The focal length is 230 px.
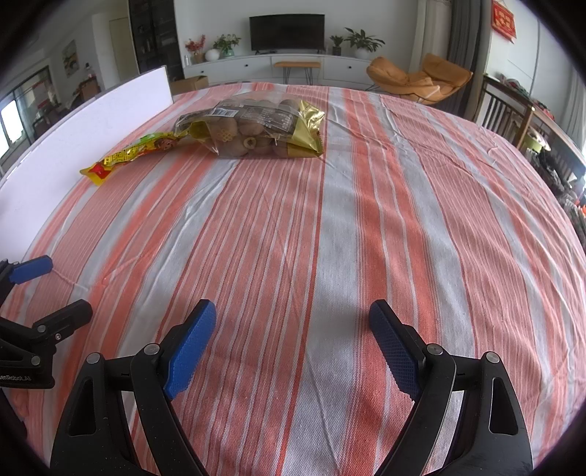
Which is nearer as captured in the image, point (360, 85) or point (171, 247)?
point (171, 247)

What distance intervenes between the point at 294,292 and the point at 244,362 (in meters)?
0.049

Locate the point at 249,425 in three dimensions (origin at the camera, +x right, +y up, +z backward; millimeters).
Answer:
(-20, -89, -84)

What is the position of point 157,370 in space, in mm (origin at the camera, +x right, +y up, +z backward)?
(-47, -44, -60)

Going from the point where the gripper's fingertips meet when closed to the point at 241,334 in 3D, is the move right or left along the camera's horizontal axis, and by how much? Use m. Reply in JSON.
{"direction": "left", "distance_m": 0.028}

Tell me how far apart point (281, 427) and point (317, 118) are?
26.8 cm

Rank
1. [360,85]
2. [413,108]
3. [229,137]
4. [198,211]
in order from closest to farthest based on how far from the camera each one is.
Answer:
[198,211], [229,137], [413,108], [360,85]

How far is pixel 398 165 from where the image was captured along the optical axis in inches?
8.29

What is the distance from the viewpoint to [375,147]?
0.233 m

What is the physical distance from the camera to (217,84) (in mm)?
2256

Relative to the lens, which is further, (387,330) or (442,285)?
(442,285)

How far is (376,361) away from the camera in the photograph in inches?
4.05

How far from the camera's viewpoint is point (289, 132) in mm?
189

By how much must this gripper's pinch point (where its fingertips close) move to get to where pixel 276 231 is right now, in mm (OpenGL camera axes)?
(-11, 45, -28)

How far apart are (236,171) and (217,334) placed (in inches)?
5.84

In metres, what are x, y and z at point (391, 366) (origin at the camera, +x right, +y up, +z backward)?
(0.044, -0.053, -0.081)

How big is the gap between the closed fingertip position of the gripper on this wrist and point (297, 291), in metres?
0.010

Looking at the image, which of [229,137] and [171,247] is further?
[229,137]

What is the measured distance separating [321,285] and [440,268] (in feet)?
0.289

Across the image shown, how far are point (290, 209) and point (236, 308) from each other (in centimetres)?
8.3

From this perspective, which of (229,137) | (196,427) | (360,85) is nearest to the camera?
(196,427)

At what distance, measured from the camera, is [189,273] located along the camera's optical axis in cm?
13.6

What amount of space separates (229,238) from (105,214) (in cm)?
15.5

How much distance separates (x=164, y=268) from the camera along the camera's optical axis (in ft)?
0.452

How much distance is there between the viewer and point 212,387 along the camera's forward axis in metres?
0.095

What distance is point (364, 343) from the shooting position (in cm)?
10.9

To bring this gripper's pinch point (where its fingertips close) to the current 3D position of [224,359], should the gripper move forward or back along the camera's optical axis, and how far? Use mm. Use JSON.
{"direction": "back", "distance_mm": 24}
